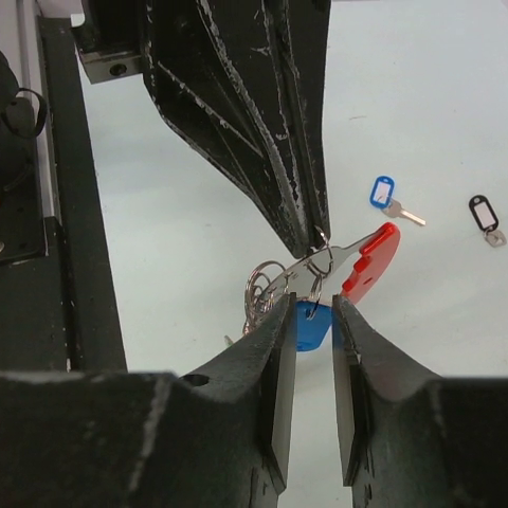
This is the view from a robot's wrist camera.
To avoid the blue-tagged key @ (383,187), the gripper should sidestep left.
To line up with the silver key @ (393,211), the gripper should sidestep right.
